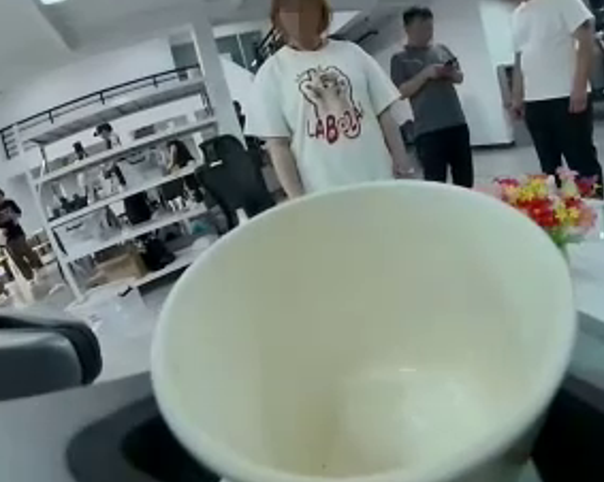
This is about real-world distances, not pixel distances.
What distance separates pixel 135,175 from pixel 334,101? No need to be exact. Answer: 2.8 meters.
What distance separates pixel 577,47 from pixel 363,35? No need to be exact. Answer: 4.6 meters.
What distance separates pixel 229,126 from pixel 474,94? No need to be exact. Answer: 3.7 meters.
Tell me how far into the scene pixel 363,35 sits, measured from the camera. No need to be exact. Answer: 4.8 meters.
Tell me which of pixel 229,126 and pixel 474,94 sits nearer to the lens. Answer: Pixel 229,126.
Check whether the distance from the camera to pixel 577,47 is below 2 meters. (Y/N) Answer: Y.
